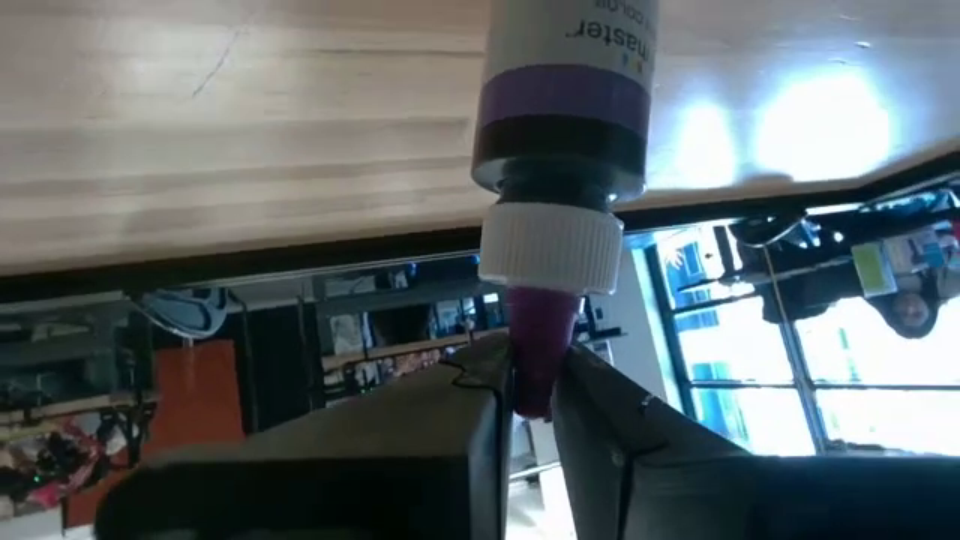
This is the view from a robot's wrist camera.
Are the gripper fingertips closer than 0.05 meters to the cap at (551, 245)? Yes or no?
Yes.
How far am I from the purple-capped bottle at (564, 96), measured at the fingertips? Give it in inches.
2.1 inches.
